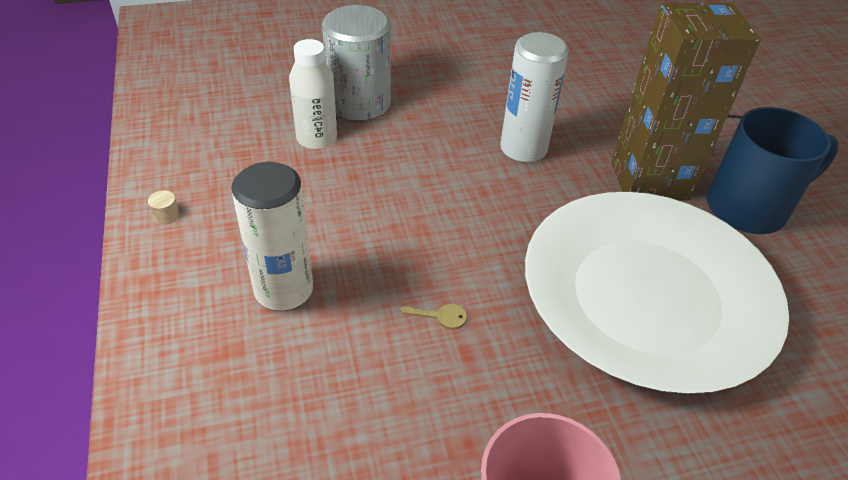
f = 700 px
How far is the plate at column 657, row 292 from me, looking through this camera? I need it in centimetres.
about 64.8 centimeters
Seen from the camera, which is farther off, pixel column 306, row 459 or the box at column 682, row 97?
the box at column 682, row 97
Give an estimate of the distance between the box at column 682, row 97 and the plate at column 657, row 292. I need it in centimetres.
about 18.0 centimeters
Find the depth of pixel column 136, row 418. I need it in centimetres.
about 54.5 centimeters
